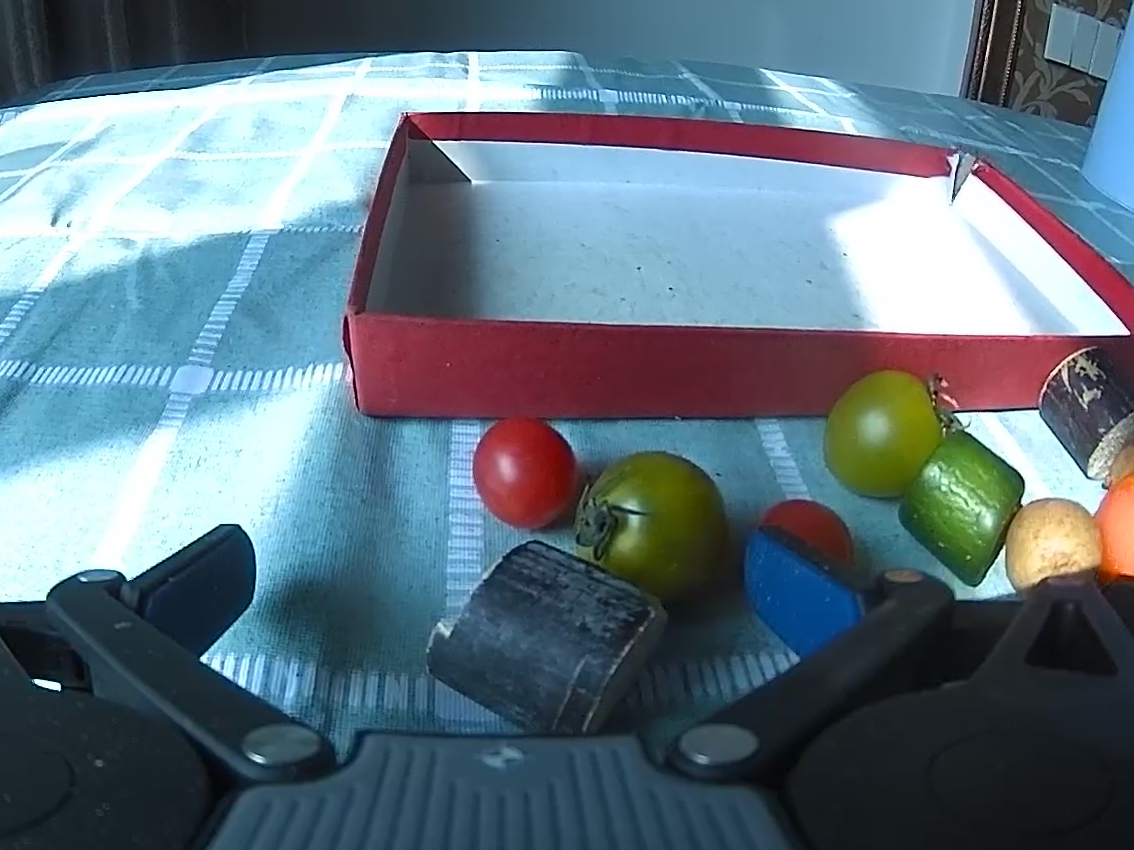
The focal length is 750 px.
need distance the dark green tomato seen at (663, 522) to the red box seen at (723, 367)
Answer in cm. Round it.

7 centimeters.

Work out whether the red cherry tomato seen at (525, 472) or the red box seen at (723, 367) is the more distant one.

The red box.

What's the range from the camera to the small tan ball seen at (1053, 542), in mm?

146 millimeters.

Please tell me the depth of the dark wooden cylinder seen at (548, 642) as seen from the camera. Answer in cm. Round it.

12 centimeters.

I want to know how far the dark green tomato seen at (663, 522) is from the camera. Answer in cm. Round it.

15 centimeters.

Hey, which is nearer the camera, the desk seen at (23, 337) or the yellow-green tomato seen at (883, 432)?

The yellow-green tomato.

